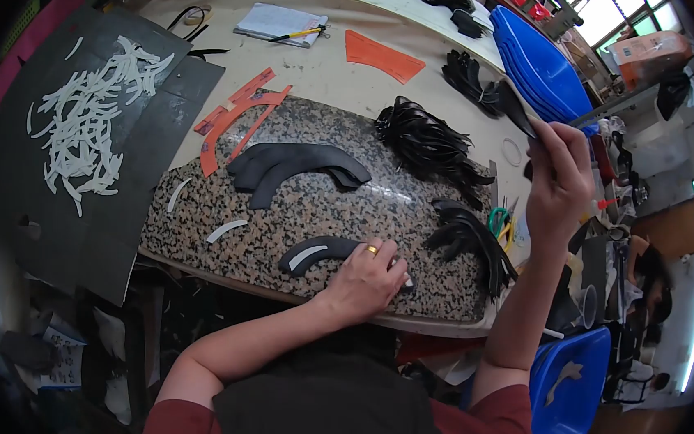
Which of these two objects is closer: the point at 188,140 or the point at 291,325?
the point at 291,325

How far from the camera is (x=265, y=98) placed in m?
0.425

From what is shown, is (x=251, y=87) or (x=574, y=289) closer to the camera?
(x=251, y=87)

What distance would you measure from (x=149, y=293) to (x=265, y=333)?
0.729m

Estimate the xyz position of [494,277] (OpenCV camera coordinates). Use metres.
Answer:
(0.284, 0.116, 0.418)

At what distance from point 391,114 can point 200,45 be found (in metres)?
0.482

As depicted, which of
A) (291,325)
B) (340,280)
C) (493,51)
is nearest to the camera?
(291,325)

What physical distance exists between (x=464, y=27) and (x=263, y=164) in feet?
2.138

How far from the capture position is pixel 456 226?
1.443 feet

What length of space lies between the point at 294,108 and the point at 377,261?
12.29 inches

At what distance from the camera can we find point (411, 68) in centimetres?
55.1

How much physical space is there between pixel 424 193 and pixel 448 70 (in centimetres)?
37.3

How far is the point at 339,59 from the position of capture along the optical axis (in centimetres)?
50.6

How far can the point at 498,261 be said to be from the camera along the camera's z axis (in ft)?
1.436

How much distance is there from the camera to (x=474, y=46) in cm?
52.0

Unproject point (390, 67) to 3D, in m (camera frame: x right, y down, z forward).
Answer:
(0.104, -0.364, 0.535)

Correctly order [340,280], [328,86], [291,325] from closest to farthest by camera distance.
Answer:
[291,325] < [340,280] < [328,86]

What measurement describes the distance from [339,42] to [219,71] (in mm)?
297

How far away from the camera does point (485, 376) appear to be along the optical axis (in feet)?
0.901

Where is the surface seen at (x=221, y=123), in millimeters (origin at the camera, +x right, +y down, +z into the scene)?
(-228, -169, 398)

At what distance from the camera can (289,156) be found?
1.287 ft

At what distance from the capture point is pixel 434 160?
463 millimetres
